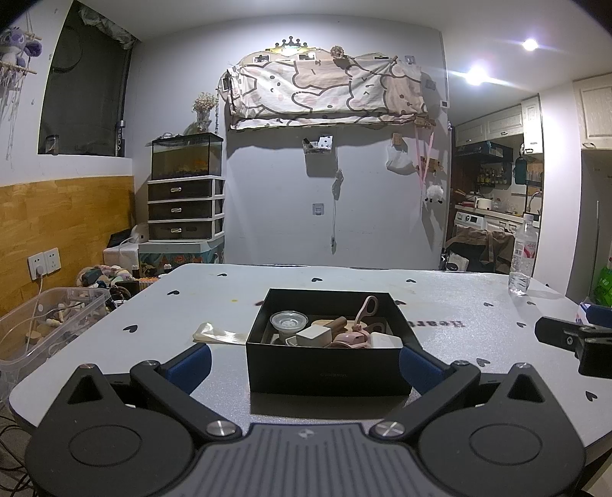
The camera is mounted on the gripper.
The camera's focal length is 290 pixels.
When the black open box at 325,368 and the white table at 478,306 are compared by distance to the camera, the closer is the black open box.
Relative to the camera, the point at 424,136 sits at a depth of 118 cm.
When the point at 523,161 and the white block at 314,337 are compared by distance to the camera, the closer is the white block at 314,337.
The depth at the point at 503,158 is 238 cm.
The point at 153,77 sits 112 cm from the camera.
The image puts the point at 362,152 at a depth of 124 cm.
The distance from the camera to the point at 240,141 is 124 cm.
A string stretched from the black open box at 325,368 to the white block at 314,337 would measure 7 cm.
